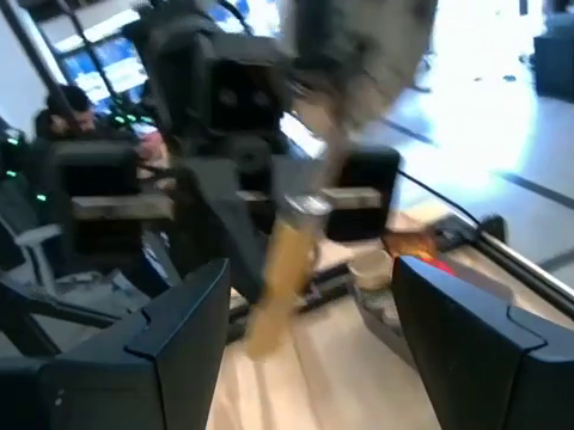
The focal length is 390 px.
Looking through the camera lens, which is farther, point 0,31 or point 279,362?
point 0,31

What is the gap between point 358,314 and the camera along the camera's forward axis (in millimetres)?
636

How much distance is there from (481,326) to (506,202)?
242.5 centimetres

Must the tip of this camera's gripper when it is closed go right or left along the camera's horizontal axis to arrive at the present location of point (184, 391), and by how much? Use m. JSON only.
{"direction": "left", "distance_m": 0.028}

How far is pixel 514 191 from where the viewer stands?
2.245m

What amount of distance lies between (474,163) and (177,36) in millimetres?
2815

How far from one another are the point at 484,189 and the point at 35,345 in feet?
7.908

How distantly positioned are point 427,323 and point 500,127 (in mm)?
3435

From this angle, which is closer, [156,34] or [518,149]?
[156,34]

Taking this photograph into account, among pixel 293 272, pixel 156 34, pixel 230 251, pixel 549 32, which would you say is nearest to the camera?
pixel 293 272

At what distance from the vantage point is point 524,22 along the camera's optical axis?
3.703 metres

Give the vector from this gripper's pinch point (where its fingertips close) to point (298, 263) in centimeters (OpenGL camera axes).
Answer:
(-0.5, 0.1, -3.2)

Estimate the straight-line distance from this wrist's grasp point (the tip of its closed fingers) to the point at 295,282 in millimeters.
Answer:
38

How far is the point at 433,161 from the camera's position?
2.899 m

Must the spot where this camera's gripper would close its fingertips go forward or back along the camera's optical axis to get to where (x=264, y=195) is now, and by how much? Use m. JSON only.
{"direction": "forward", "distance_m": 0.110}

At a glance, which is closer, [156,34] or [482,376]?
[482,376]

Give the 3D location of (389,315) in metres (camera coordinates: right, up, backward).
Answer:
(0.138, -0.137, -0.532)

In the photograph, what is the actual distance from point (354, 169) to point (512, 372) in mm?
178

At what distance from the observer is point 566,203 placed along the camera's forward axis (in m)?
2.003

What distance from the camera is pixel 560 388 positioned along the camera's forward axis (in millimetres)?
52

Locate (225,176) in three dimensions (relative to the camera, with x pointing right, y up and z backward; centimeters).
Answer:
(-3.0, 1.9, -18.7)

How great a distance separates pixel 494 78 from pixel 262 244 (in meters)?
4.563

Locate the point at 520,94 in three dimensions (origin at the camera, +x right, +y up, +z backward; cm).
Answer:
(204.1, 105.0, -340.1)

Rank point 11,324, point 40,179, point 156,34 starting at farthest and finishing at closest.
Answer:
point 40,179 → point 11,324 → point 156,34

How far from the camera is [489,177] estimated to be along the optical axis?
2.464 metres

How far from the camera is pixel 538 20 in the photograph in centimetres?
333.1

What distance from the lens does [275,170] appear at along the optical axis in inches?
8.05
